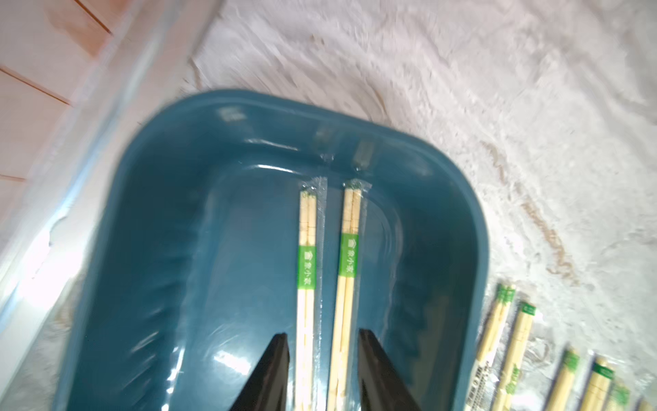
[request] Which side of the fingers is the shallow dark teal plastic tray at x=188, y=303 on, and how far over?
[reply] 9.0 centimetres to the left
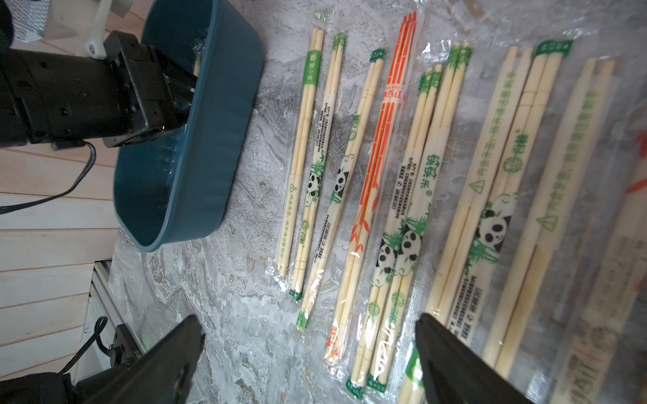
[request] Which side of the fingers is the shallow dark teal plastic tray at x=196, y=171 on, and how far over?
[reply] 10.6 centimetres to the left
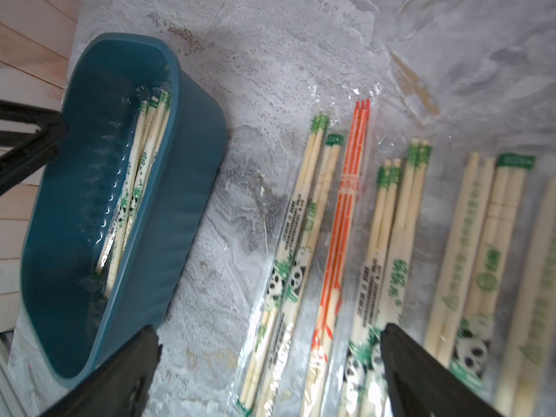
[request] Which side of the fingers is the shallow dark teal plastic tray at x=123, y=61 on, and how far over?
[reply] 13.9 centimetres to the left
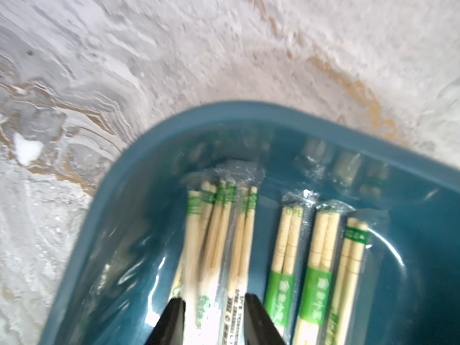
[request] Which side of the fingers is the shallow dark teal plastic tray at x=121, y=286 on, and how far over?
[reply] 4.9 centimetres to the left
